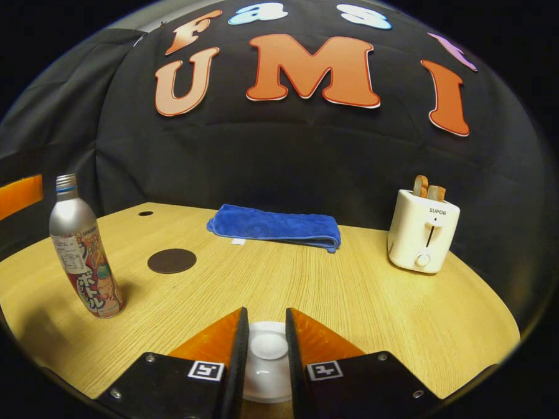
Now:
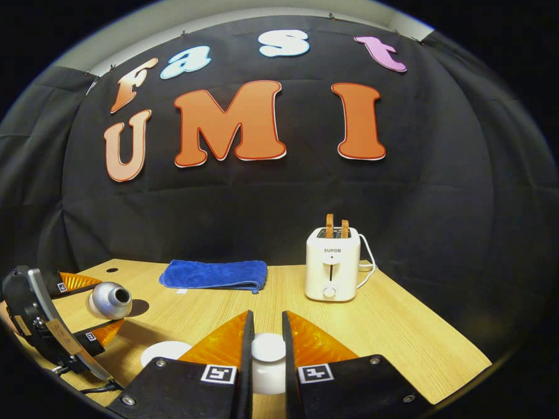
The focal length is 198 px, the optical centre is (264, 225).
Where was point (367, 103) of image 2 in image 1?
[453, 84]
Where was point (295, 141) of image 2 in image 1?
[388, 97]
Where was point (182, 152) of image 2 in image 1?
[257, 86]
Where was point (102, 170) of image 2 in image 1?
[149, 106]
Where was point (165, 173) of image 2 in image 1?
[230, 107]
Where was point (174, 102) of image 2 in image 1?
[249, 41]
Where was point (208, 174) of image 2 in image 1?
[285, 111]
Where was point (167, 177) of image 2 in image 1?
[232, 111]
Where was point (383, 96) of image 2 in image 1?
[465, 84]
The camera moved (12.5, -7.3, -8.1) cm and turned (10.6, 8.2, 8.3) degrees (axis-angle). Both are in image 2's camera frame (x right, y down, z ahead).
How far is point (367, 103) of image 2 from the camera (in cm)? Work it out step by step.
Same point in image 1: (453, 84)
Lens distortion: too large to triangulate
Depth: about 43.1 cm
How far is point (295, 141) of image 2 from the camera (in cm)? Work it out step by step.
Same point in image 1: (388, 97)
Lens distortion: too large to triangulate
Depth: about 52.0 cm
